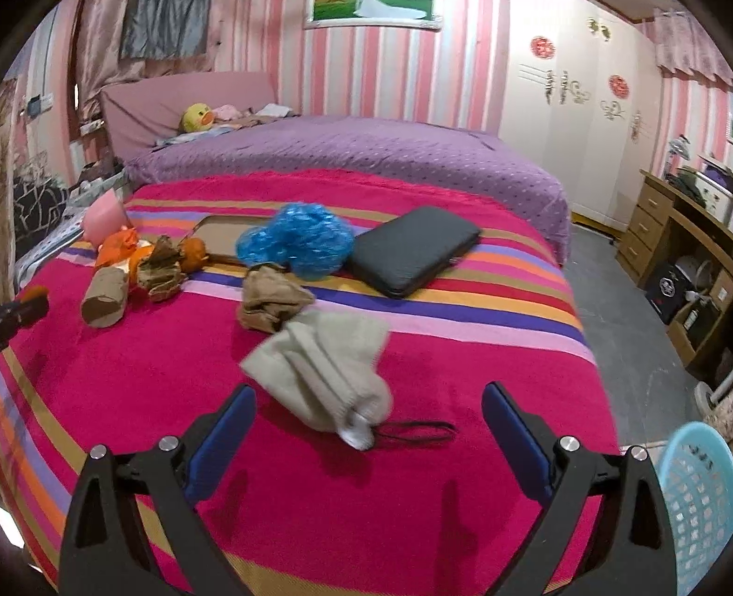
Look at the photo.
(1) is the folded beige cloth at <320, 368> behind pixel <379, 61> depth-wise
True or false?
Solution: False.
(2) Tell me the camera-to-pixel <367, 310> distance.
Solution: Around 210 millimetres.
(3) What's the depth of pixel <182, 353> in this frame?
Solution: Somewhere near 166 millimetres.
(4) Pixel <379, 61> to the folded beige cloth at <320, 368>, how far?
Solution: 2958 millimetres
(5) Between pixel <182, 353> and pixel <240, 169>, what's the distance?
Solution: Best guess: 1013 millimetres.
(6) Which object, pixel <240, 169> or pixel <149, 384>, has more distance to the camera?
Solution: Probably pixel <240, 169>.
